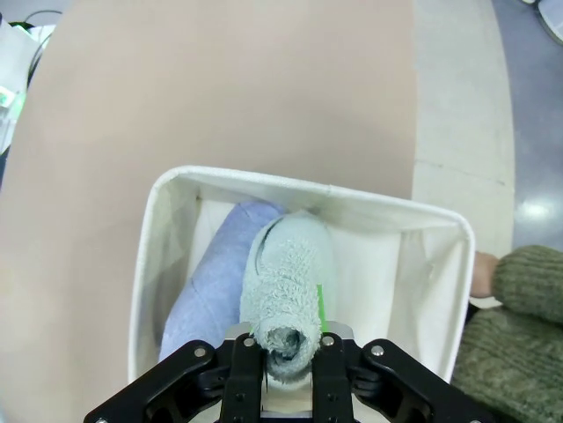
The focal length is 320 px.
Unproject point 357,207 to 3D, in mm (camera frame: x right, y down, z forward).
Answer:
(65, -10, 272)

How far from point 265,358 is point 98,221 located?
13.71 inches

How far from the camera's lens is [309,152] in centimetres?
38.8

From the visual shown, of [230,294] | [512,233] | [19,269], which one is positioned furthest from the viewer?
[512,233]

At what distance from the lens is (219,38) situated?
0.39 meters

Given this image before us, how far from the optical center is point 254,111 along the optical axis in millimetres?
386

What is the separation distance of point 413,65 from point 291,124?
0.22m

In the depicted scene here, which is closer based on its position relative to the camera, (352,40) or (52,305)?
(52,305)

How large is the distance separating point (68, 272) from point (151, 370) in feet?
1.18

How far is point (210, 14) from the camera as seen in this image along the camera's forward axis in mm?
393

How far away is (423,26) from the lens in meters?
1.40

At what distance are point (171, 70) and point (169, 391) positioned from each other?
0.41 m

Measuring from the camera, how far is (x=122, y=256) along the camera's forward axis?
14.19 inches

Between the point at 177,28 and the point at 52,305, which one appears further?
the point at 177,28

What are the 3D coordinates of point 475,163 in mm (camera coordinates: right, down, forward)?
(950, -275, 1354)

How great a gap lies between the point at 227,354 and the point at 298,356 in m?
0.03

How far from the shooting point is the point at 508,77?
1.43 m

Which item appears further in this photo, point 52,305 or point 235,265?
point 52,305

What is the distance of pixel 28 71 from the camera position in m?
0.46

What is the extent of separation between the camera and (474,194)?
134.2 cm

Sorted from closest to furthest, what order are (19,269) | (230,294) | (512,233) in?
(230,294) → (19,269) → (512,233)

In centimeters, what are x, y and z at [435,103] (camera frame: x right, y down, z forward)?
(74.7, -56.2, 135.8)

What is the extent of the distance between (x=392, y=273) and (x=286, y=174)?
0.18 metres
